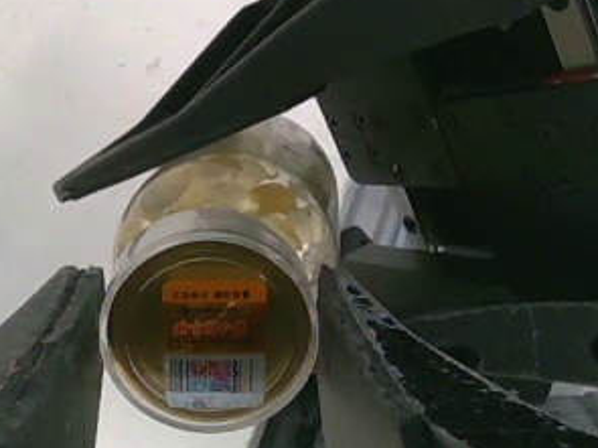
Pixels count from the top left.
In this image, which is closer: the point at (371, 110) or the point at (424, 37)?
point at (424, 37)
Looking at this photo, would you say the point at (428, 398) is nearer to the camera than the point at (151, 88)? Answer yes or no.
yes
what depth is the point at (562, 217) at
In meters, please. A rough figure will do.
0.17
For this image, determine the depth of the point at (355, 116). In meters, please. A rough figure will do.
0.21
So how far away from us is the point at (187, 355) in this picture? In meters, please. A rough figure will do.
0.14
